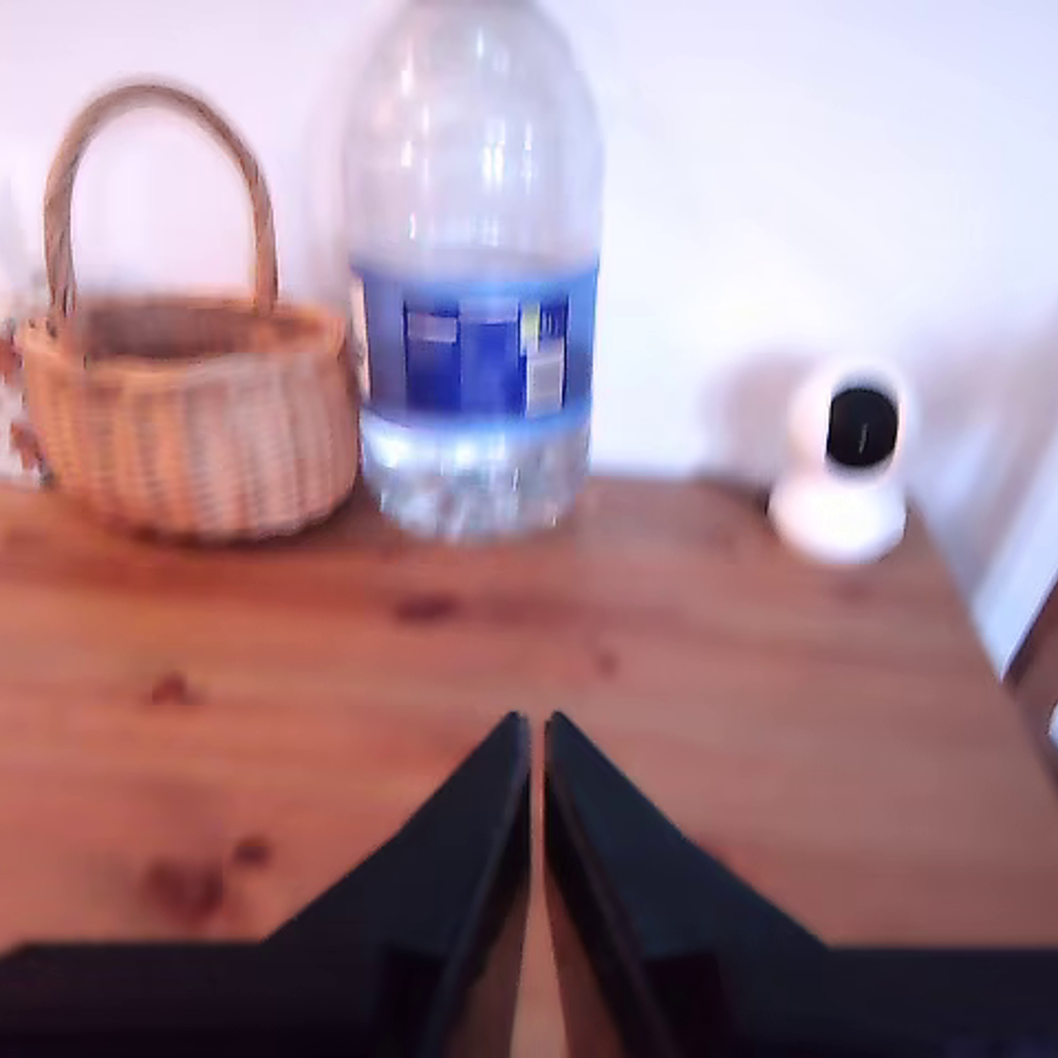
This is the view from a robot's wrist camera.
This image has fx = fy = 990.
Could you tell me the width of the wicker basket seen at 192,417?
approx. 167 millimetres

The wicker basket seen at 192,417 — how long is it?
approx. 299 millimetres

